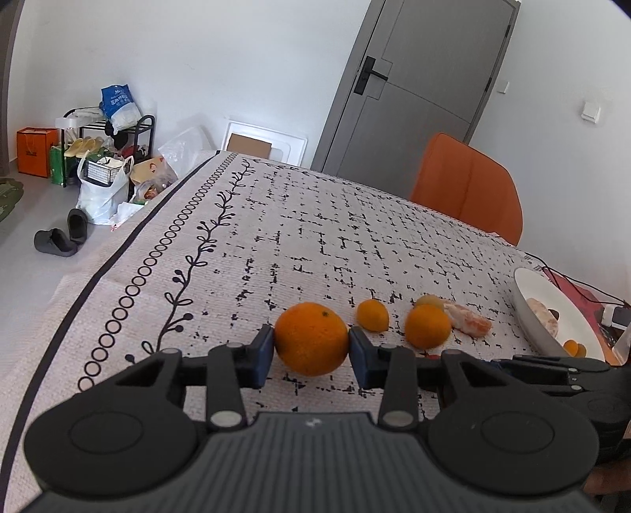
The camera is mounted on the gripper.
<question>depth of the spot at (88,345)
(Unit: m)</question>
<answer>Somewhere near 0.13 metres.</answer>
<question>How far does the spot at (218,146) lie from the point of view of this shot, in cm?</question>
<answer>154 centimetres or so.</answer>
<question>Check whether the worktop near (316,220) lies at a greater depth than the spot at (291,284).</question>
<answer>Yes.</answer>
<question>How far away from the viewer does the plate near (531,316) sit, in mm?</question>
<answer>Around 262 millimetres.</answer>
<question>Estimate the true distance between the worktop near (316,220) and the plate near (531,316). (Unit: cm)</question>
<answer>Around 28 centimetres, point to point.</answer>
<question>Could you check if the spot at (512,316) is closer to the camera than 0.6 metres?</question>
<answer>Yes.</answer>
